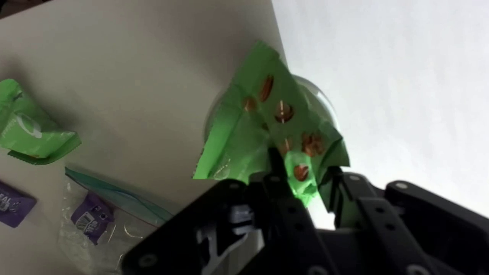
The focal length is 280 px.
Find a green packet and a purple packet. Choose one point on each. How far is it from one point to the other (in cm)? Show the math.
Green packet: at (39, 142), depth ≈ 28.9 cm
Purple packet: at (92, 216), depth ≈ 34.0 cm
Difference in the image plane ≈ 9.4 cm
Depth difference = 34.0 - 28.9 = 5.1 cm
Distance = sqrt(difference in the image plane^2 + depth difference^2) = sqrt(9.4^2 + 5.1^2) = 10.7 cm
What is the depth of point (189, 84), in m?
0.294
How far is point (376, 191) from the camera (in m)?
0.125
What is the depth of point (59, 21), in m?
0.274
